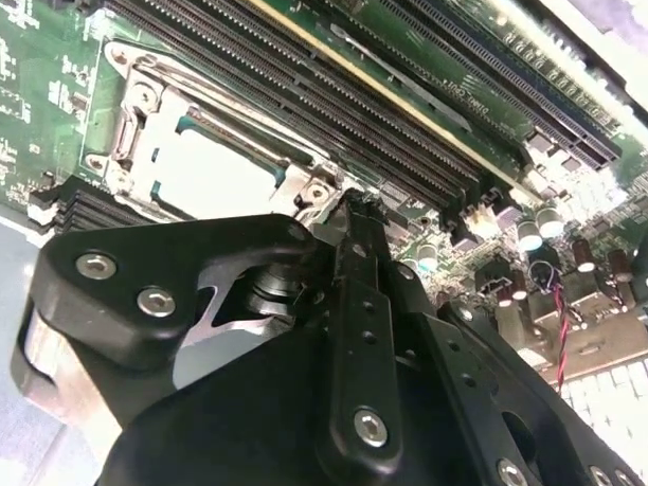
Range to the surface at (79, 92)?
153 mm.
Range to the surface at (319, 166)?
158 mm.
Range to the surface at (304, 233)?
115 mm.
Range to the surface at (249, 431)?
61 mm.
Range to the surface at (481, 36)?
111 mm.
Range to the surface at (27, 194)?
201 mm.
